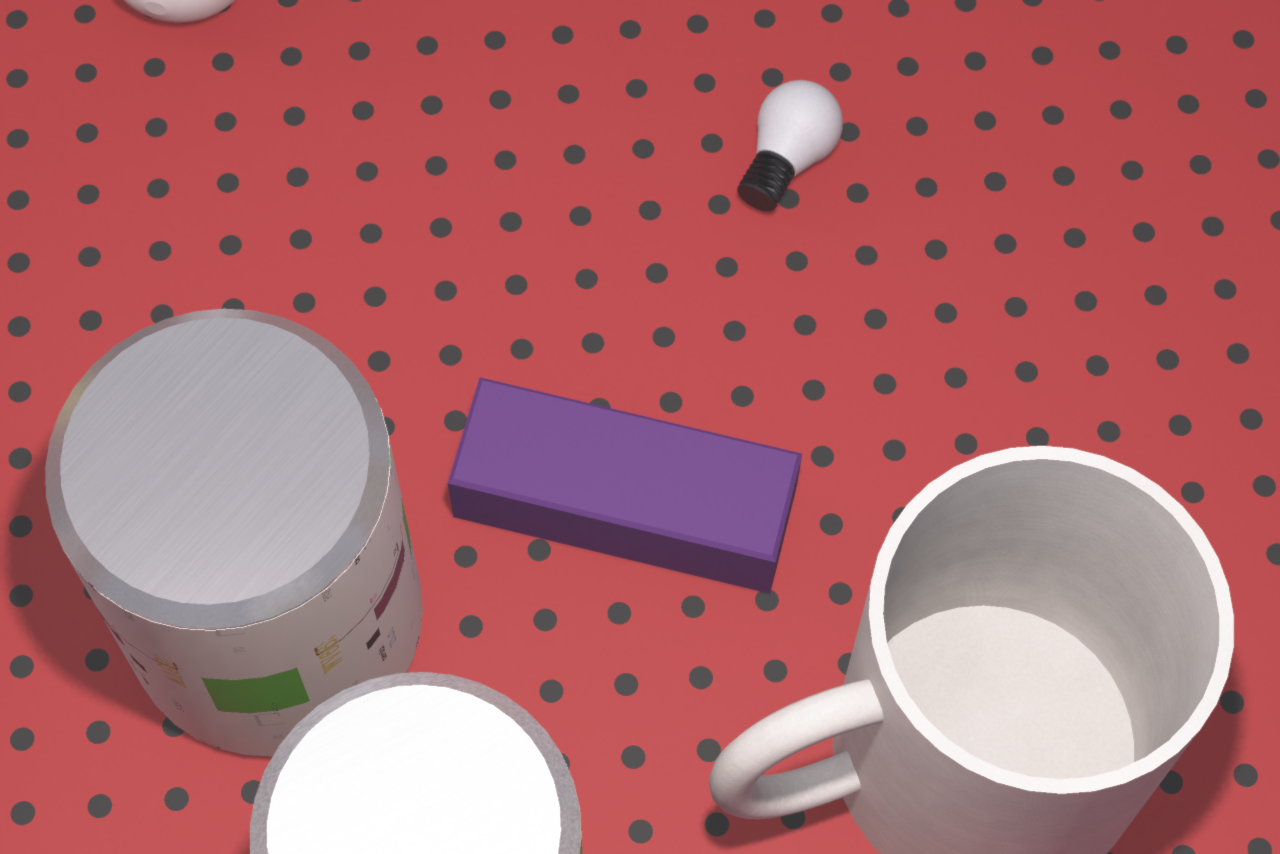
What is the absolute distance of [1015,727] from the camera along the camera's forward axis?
65.2 centimetres

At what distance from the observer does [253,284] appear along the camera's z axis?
70.1 centimetres

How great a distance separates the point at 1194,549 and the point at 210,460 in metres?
0.212

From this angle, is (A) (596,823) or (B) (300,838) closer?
(B) (300,838)

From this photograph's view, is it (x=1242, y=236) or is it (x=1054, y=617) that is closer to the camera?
(x=1054, y=617)

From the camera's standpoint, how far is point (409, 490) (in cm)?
67.9

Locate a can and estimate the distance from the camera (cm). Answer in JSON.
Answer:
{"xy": [236, 522], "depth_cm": 55.8}

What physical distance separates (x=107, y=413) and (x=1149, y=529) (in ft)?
0.750

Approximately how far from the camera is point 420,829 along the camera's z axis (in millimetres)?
521

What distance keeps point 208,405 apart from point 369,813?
0.332ft

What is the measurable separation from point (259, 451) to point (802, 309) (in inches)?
7.37

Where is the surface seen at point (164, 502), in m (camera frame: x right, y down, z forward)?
(-0.101, 0.016, 0.560)

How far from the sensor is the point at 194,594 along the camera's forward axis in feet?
1.812

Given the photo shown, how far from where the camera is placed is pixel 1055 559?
2.052ft

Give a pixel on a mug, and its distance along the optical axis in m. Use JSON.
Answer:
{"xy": [1012, 663], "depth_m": 0.658}

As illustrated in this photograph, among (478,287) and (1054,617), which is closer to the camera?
(1054,617)

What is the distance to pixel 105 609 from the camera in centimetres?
57.3

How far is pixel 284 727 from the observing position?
626 millimetres

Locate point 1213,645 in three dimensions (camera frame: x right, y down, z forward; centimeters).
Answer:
(12.2, 4.7, 56.2)
